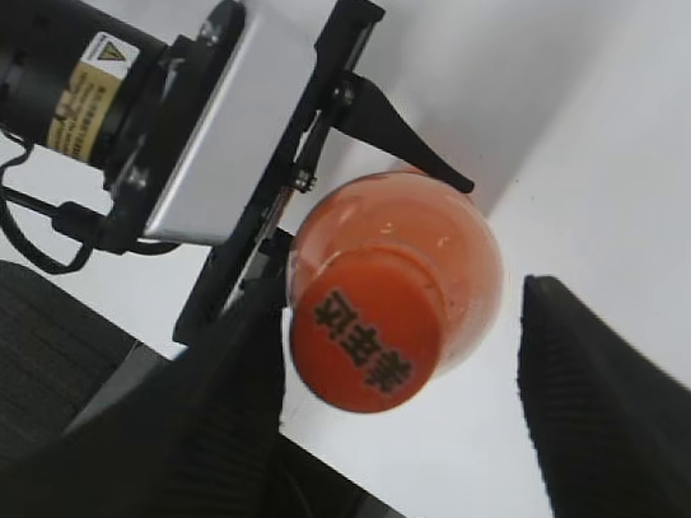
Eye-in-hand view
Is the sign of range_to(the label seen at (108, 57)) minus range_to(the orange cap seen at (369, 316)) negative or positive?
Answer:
positive
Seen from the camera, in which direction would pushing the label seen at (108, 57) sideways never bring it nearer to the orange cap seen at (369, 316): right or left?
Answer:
left
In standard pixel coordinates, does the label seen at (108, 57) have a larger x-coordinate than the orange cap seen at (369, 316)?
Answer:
no
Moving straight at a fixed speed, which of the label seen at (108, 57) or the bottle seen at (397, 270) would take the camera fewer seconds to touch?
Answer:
the bottle
